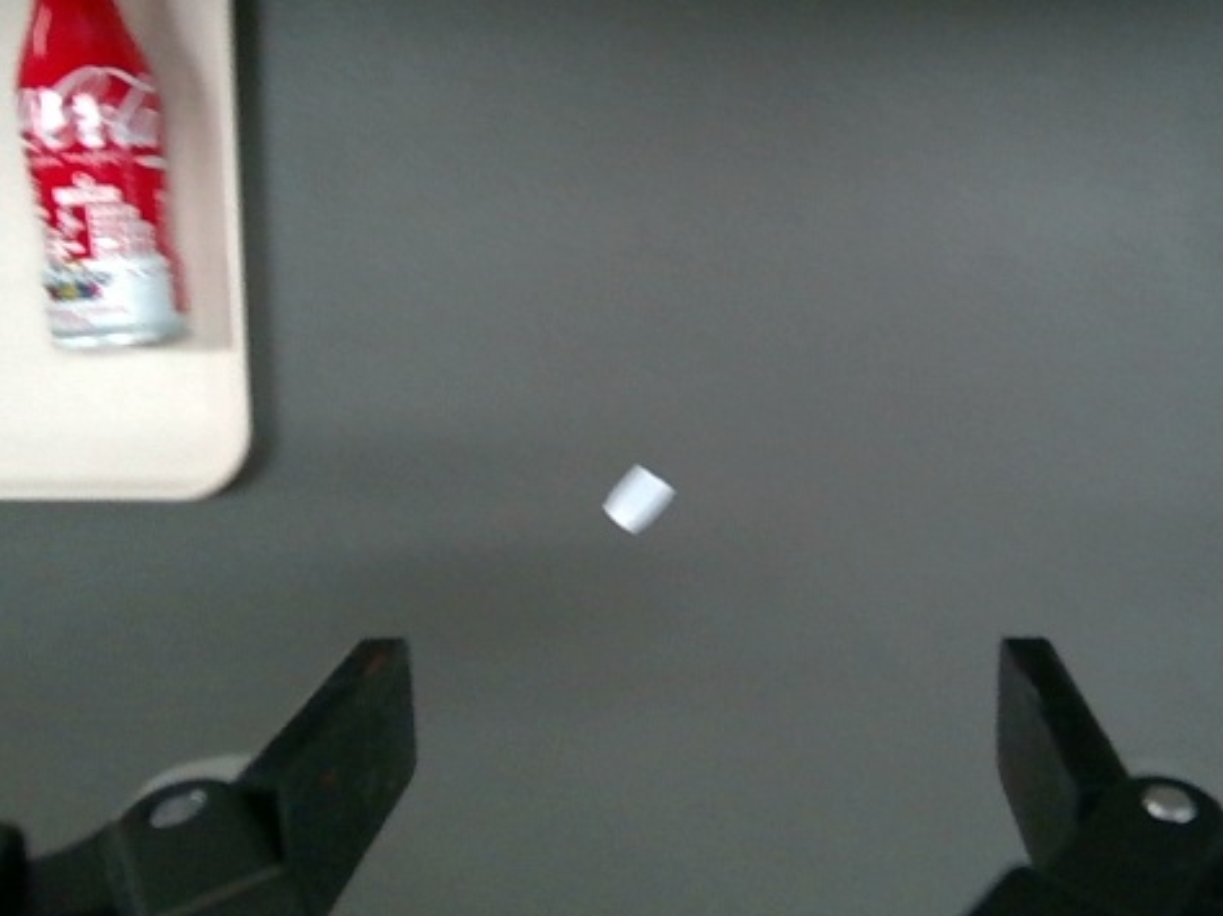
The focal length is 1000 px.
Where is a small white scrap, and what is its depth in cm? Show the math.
Pixel: (637, 500)
Edges: (618, 523), (658, 476)
Size in the image = √((658 − 618)² + (523 − 476)²) = 62 px
True size ≈ 3.0 cm
Depth = focal length × true size / size in the image = 1000 × 3.0 / 62 = 48.4 cm
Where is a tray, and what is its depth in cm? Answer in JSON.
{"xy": [99, 446], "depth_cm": 47.5}
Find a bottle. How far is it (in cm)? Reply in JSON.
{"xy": [89, 130], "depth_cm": 42.0}
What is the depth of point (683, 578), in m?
0.487
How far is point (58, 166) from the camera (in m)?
0.419
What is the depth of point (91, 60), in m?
0.419
